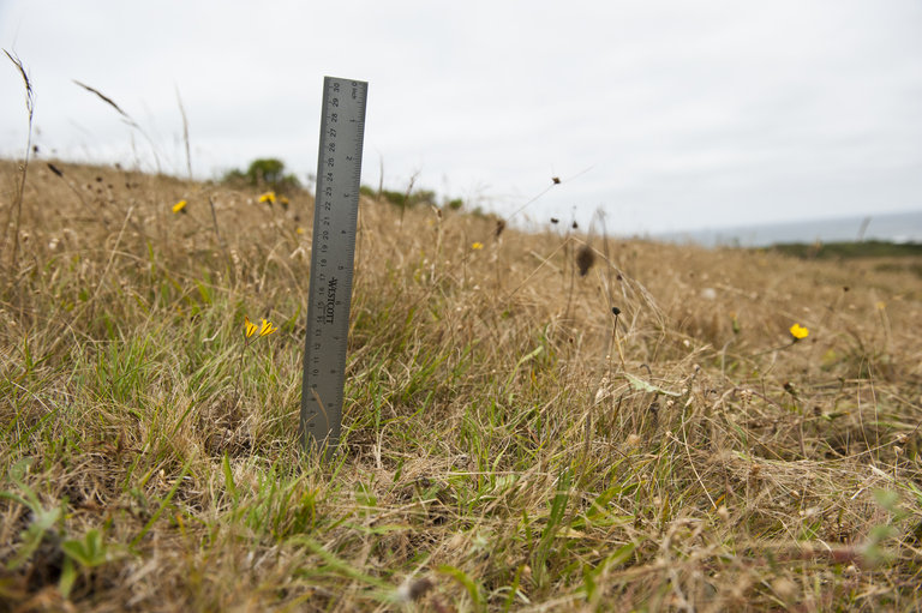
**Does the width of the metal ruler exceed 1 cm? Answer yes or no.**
Yes.

